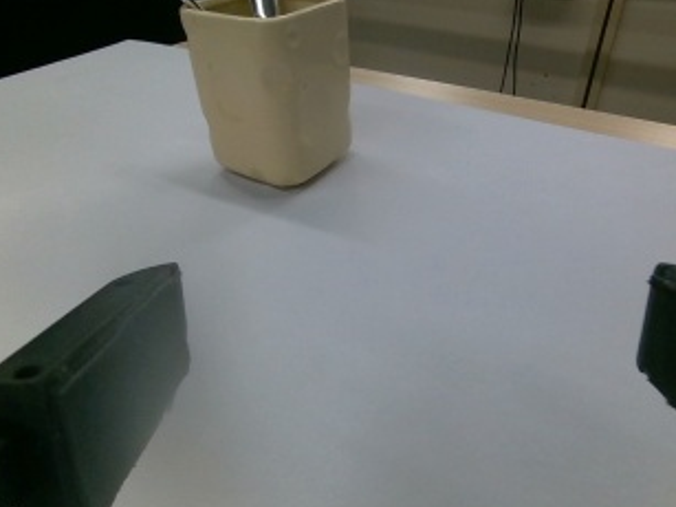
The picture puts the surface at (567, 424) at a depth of 18 centimeters.
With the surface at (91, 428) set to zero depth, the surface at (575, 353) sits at 14 centimeters.
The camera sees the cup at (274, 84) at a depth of 27 centimeters.
